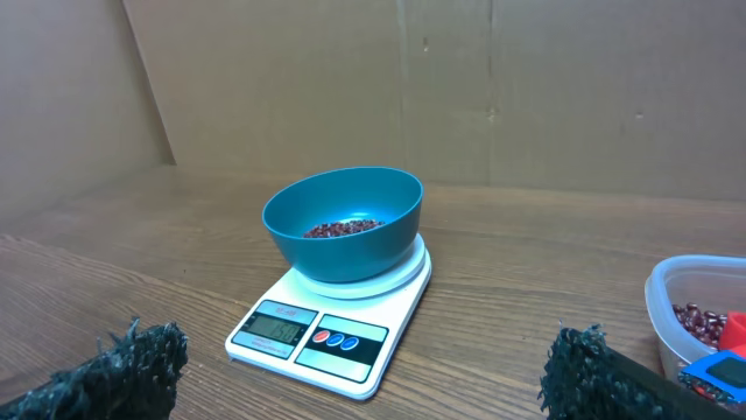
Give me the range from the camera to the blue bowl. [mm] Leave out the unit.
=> 472
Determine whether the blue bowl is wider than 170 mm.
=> No.
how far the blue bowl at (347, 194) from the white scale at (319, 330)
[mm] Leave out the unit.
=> 184
